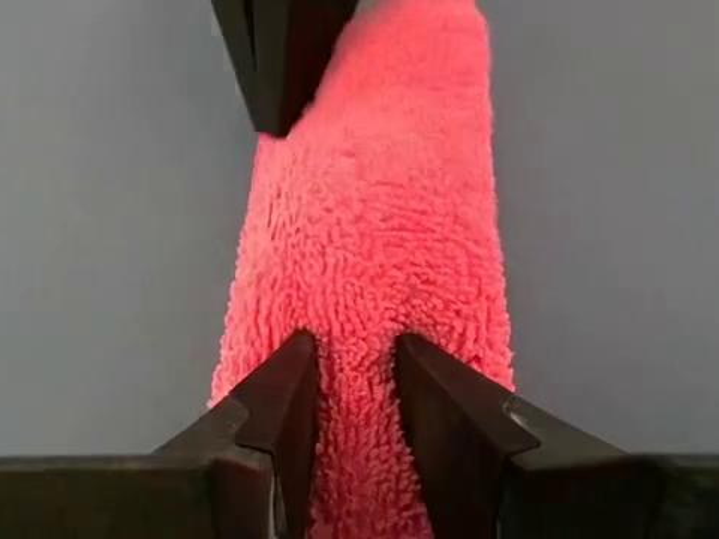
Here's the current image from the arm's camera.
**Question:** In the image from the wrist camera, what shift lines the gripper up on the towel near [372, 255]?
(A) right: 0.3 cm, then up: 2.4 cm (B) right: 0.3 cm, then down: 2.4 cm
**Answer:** (A) right: 0.3 cm, then up: 2.4 cm

